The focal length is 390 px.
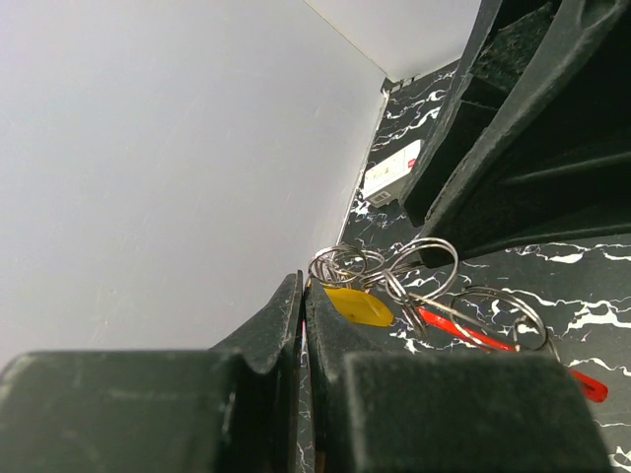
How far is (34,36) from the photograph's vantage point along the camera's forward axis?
49.1 centimetres

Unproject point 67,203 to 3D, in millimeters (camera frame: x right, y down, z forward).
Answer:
(-315, -47, 501)

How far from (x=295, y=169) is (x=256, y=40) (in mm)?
224

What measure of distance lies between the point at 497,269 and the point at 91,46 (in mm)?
586

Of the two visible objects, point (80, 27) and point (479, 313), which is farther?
point (80, 27)

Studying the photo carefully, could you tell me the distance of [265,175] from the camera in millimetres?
642

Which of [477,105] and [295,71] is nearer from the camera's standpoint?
[477,105]

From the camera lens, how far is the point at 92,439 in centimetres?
3.0

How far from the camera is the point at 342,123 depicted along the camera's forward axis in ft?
2.380

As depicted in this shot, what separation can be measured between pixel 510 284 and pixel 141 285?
462 millimetres

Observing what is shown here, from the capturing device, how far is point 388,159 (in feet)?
1.920

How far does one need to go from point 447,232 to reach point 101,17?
60.8 cm

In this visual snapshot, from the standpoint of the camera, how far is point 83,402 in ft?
0.103

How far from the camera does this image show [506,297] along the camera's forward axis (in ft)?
1.204

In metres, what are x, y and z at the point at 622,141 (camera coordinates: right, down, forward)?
(0.080, -0.025, 0.098)

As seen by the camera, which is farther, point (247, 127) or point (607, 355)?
point (247, 127)

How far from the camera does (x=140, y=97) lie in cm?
55.1
